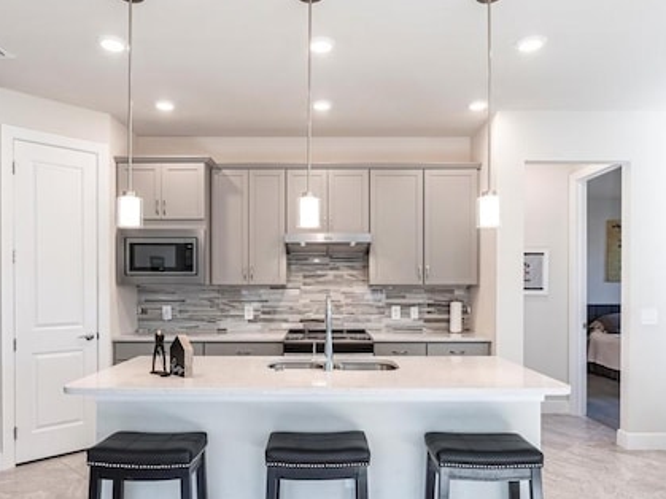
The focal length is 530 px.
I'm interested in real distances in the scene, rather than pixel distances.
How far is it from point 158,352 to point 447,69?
2.46m

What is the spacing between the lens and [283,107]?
13.8 ft

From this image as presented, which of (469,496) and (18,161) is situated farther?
(18,161)

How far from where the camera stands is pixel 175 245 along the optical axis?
14.7ft

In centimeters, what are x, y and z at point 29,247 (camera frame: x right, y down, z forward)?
(-221, -1, 387)

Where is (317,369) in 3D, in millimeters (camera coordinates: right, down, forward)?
(-82, 617, 2697)

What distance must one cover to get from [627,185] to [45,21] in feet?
13.8

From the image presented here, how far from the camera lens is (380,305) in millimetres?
4964

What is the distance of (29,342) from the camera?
380 cm

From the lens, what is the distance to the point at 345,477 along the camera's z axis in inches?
79.6

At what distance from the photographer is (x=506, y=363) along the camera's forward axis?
109 inches

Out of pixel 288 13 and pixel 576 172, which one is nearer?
pixel 288 13

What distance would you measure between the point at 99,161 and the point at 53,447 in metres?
2.23

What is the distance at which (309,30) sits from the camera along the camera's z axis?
2.79 m

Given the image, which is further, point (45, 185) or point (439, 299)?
point (439, 299)

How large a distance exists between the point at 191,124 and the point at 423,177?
2051 millimetres

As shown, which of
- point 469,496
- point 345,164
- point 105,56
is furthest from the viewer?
point 345,164

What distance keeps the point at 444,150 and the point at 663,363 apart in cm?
257

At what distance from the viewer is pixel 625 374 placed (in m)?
4.30

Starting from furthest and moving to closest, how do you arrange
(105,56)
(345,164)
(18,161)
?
(345,164)
(18,161)
(105,56)

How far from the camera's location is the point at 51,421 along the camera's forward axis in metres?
3.88

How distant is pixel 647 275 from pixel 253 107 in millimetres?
3378

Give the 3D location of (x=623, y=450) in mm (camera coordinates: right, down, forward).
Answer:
(2306, 1599, 4174)
